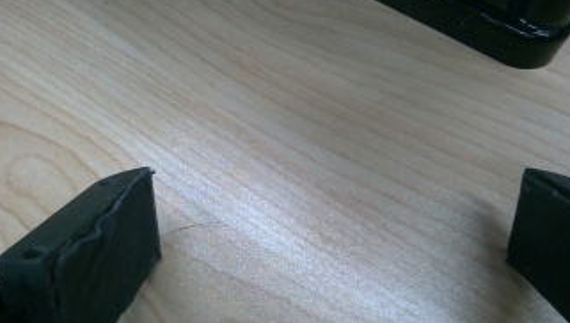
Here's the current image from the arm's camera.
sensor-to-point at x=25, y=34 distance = 13.7 cm.
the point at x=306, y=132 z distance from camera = 11.4 cm.
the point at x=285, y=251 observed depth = 9.8 cm.
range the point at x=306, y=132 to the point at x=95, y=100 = 6.7 cm.
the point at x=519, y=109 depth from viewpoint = 11.5 cm.
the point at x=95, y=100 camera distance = 12.2 cm.
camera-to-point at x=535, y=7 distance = 11.0 cm.
